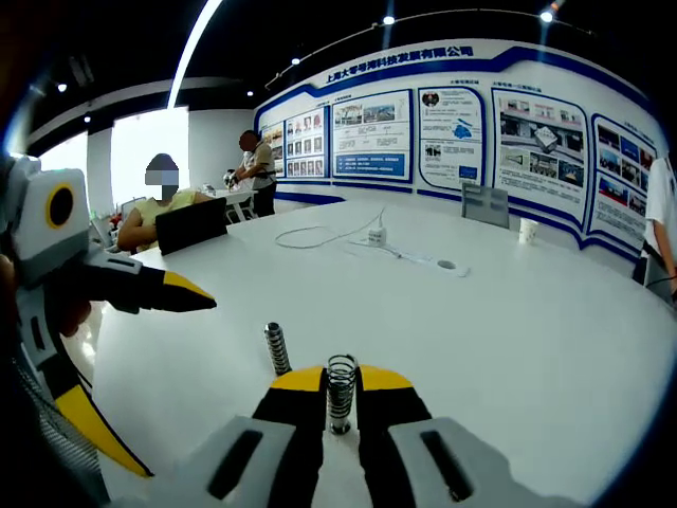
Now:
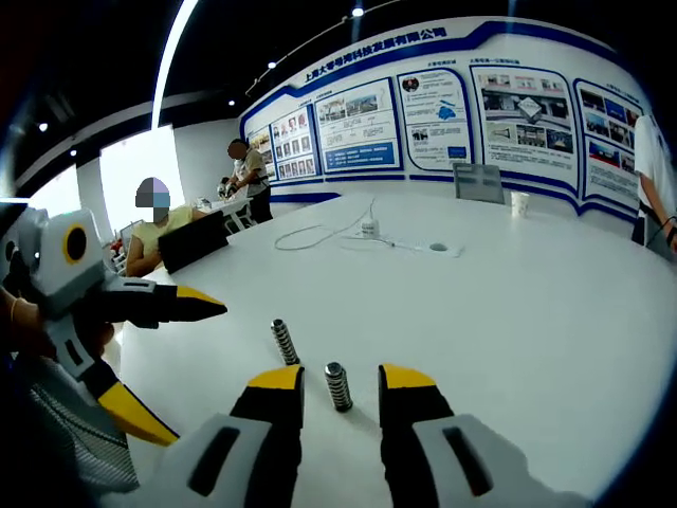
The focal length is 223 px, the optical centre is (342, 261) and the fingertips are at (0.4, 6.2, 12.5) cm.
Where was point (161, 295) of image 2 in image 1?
[146, 279]
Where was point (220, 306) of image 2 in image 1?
[209, 300]
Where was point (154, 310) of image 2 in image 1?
[138, 294]
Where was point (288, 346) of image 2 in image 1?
[281, 354]
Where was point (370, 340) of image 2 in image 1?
[364, 350]
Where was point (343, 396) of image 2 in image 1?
[344, 414]
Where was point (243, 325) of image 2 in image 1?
[234, 324]
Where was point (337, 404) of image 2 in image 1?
[334, 424]
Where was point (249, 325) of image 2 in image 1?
[240, 324]
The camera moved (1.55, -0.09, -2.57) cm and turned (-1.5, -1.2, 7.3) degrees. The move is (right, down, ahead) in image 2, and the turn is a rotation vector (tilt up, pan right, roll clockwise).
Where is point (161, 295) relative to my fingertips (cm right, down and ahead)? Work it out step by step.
Same point in image 1: (146, 279)
Lens distortion: too large to triangulate
Depth ≈ 14.1 cm
Right of the camera ≈ -15.3 cm
Down from the camera ≈ 2.9 cm
From the fingertips = (right, down, depth) − fingertips = (-15.3, 2.9, 14.1) − (0.4, 6.2, 12.5) = (-15.7, -3.3, 1.6) cm
Is that point where the fingertips would close? no
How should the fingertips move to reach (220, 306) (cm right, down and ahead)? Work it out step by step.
Same point in image 1: (209, 300)
Lens distortion: too large to triangulate
Depth ≈ 17.0 cm
Right of the camera ≈ -10.6 cm
Down from the camera ≈ 3.9 cm
From the fingertips = (right, down, depth) − fingertips = (-10.6, 3.9, 17.0) − (0.4, 6.2, 12.5) = (-11.0, -2.3, 4.5) cm
Is that point where the fingertips would close? no
